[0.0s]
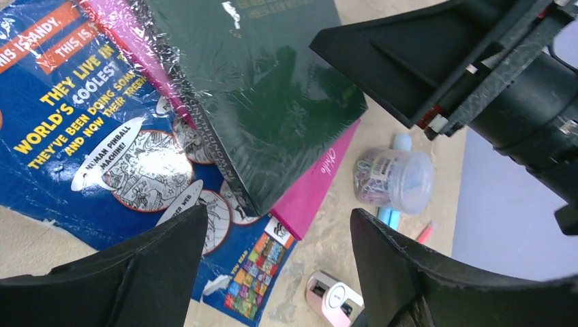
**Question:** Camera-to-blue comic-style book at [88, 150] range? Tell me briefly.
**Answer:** It's 5.1 inches away.

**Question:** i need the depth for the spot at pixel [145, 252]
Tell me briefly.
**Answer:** It's about 3.4 inches away.

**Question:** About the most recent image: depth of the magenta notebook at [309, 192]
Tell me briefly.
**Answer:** The magenta notebook at [309, 192] sits about 8.3 inches away.

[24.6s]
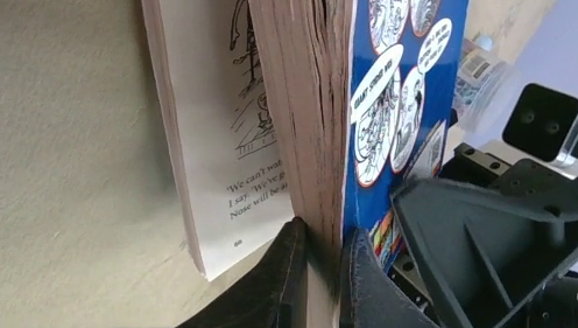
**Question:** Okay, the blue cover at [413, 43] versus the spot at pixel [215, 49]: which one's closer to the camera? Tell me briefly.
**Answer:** The blue cover at [413, 43] is closest.

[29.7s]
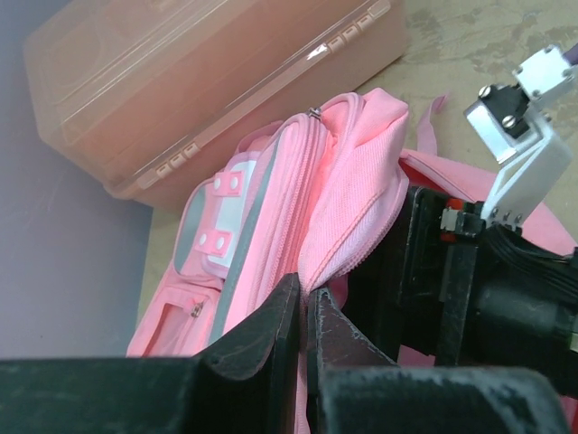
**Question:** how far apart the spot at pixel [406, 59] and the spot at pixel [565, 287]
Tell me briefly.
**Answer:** About 17.6 inches.

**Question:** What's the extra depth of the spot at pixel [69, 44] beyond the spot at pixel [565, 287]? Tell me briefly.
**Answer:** By about 11.4 inches.

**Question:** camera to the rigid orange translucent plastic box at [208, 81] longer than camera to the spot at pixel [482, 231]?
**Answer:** Yes

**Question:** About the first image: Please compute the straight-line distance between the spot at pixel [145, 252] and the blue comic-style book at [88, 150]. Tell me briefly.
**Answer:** ~2.8 inches

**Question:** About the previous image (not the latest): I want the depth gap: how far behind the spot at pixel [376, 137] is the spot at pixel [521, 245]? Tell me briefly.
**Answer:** The spot at pixel [521, 245] is farther by 2.9 inches.

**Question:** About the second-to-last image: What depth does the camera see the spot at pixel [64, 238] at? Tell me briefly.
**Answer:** The spot at pixel [64, 238] sits about 7.4 inches away.

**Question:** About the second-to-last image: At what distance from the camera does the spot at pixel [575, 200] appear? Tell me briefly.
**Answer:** About 8.4 inches from the camera.

